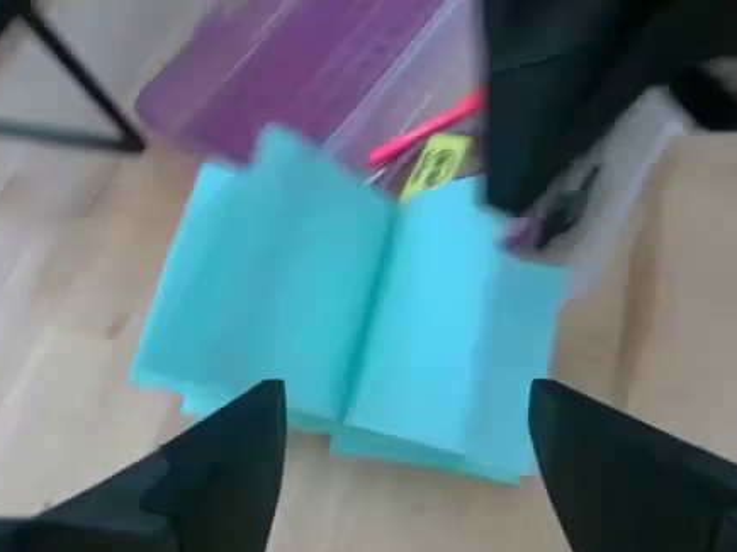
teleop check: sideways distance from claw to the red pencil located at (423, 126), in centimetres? 2.2 centimetres to the right.
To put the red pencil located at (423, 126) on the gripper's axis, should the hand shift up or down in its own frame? Up.
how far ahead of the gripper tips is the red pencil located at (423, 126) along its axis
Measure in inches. 8.2 inches.
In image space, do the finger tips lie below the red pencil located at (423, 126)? Yes.
